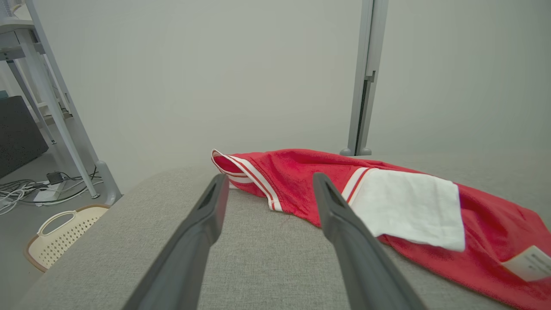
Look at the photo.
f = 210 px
**Question:** What's the depth to the spot at pixel <312, 102>?
**Answer:** 689 mm

**Question:** what depth is the spot at pixel <302, 70> at
**Answer:** 644 mm

**Question:** Depth estimate for the spot at pixel <281, 137>, please.
**Answer:** 747 mm

**Question:** Measure the spot at pixel <294, 95> to the spot at pixel <302, 70>, straight line.
**Answer:** 78 mm

**Question:** What's the depth to the spot at pixel <294, 95>?
**Answer:** 678 mm

**Question:** Find the depth of the spot at pixel <484, 102>.
**Answer:** 670 mm

**Question:** Is the spot at pixel <496, 37> at less than 1000 mm from the camera? Reply YES or NO.
**Answer:** YES

